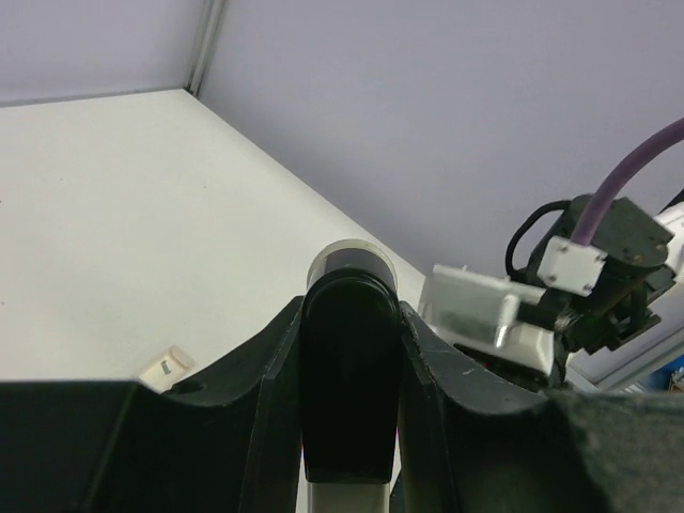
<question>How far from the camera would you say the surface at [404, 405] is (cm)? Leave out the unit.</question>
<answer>11.2</answer>
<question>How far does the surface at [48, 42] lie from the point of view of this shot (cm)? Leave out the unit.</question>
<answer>59.8</answer>
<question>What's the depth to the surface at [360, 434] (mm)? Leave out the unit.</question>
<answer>117</answer>
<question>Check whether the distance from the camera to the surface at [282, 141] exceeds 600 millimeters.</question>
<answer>Yes</answer>
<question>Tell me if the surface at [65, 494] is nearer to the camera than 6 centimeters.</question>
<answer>Yes</answer>
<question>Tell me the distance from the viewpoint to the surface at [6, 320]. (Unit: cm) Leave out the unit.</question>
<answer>38.3</answer>
